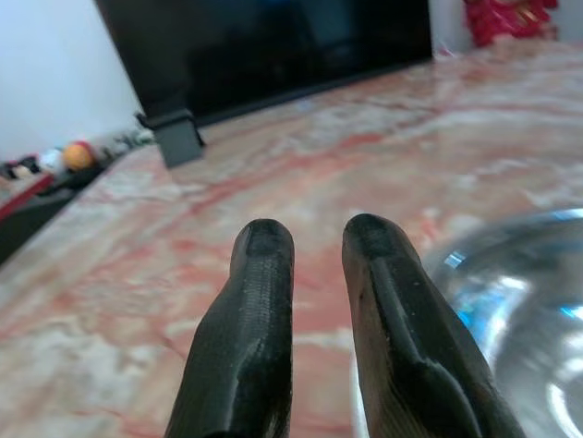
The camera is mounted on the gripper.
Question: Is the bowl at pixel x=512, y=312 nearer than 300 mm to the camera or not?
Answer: Yes.

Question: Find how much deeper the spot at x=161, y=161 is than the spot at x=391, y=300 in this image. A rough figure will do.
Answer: Estimated 622 mm.

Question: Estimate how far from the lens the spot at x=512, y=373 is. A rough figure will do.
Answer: Depth: 159 mm.

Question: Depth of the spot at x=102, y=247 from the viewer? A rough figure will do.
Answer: The camera is 421 mm from the spot at x=102, y=247.

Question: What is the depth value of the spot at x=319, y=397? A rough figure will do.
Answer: I'd estimate 186 mm.

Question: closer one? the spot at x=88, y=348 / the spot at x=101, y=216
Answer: the spot at x=88, y=348

